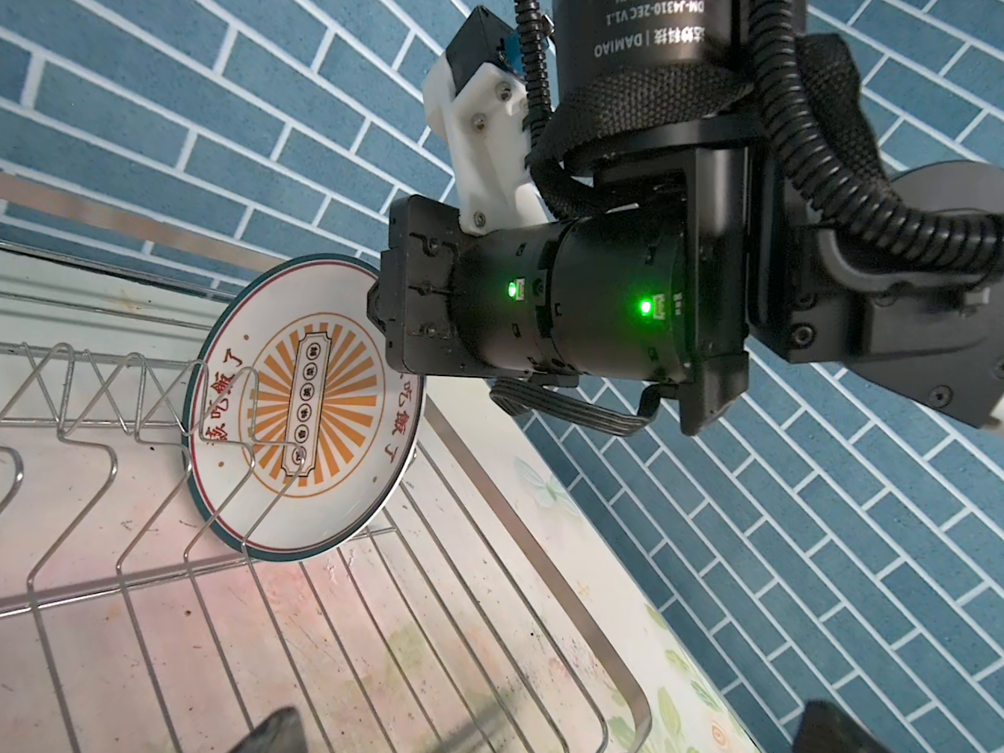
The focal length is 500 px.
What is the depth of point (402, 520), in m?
0.450
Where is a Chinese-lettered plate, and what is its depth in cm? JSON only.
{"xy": [302, 416], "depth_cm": 32.3}
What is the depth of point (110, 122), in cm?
37.6
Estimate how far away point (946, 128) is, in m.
0.568
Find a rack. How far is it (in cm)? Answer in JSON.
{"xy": [72, 644], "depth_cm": 24.0}
